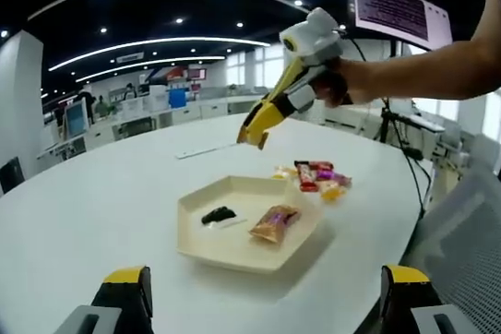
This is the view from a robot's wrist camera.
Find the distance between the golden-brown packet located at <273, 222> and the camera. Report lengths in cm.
26.2 cm
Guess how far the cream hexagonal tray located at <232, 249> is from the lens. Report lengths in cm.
24.4 cm
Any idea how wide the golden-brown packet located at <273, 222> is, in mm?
37 mm
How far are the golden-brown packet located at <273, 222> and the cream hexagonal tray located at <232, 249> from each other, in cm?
6.6 cm
